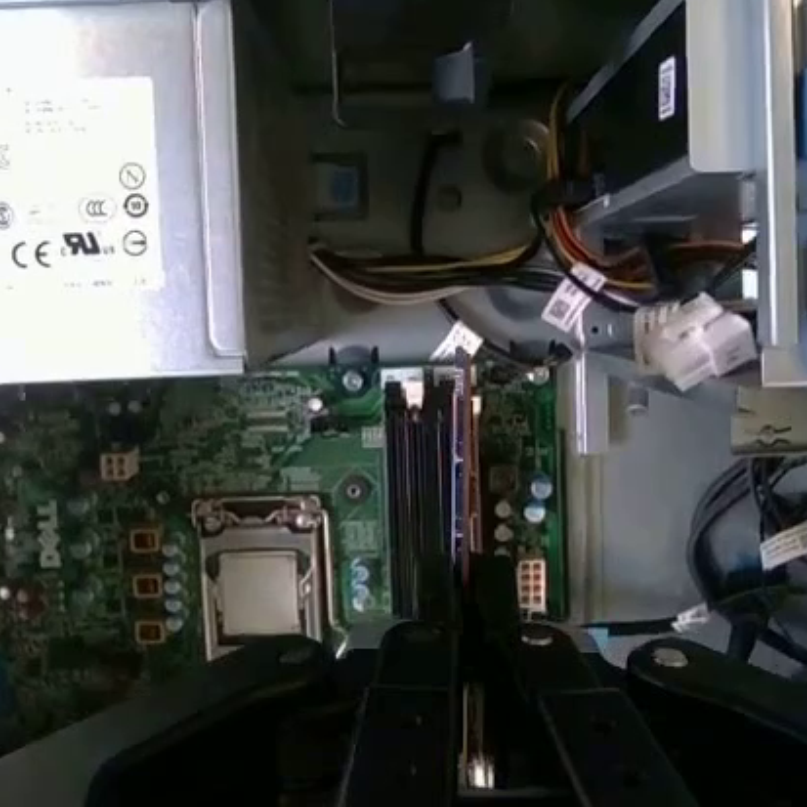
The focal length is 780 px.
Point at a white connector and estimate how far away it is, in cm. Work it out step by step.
Position in the image: (702, 342)
Endpoints: (660, 368), (741, 317)
Size in pixels = sqrt((741 - 660)**2 + (368 - 317)**2) = 96 px
True size ~ 2.2 cm
Distance = focal length * true size / size in pixels = 780 * 2.2 / 96 = 17.9 cm
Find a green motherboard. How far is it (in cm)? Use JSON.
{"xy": [147, 524], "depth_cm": 30.0}
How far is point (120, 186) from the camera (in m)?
0.156
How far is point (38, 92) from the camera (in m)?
0.155
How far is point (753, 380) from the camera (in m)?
0.163
